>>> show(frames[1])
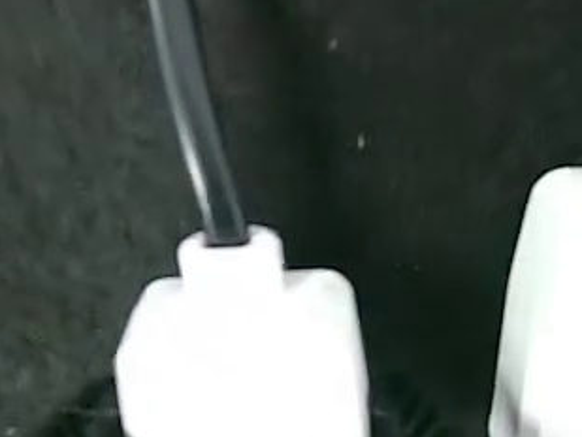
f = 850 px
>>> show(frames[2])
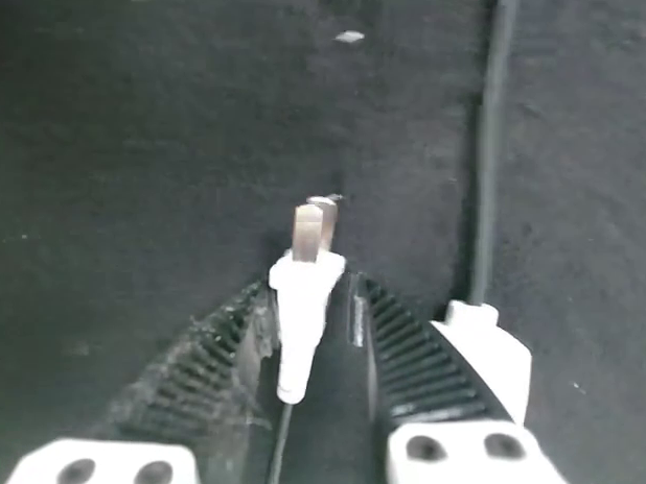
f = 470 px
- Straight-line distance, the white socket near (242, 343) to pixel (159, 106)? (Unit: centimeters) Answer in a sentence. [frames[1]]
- Taking depth into account, the white socket near (242, 343) and pixel (159, 106) are 3.4 cm apart.
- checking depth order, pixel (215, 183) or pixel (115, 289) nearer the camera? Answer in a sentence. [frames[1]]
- Of pixel (215, 183) and pixel (115, 289), the one in front from the camera's view is pixel (215, 183).
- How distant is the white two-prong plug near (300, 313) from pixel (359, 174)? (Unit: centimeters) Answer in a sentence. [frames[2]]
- A straight line from pixel (359, 174) to the white two-prong plug near (300, 313) would be 3.9 cm long.
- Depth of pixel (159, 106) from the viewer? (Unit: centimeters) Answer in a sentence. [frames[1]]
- Pixel (159, 106) lies at roughly 11.3 cm from the camera.
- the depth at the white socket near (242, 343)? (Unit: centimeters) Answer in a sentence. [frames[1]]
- The camera is separated from the white socket near (242, 343) by 9.8 cm.
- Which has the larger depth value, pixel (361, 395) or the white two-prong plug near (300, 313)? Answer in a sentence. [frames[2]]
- Of pixel (361, 395) and the white two-prong plug near (300, 313), the more distant from the viewpoint is pixel (361, 395).
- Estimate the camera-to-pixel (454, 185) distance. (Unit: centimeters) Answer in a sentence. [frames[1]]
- Pixel (454, 185) lies at roughly 11.6 cm from the camera.
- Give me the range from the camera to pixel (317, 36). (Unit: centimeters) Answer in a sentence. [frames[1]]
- The camera sees pixel (317, 36) at a depth of 10.8 cm.
